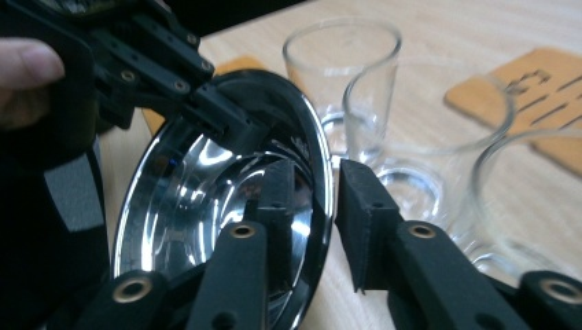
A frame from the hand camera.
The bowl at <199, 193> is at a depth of seventeen centimetres.
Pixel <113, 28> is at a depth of fifteen centimetres.
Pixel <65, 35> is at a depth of twelve centimetres.
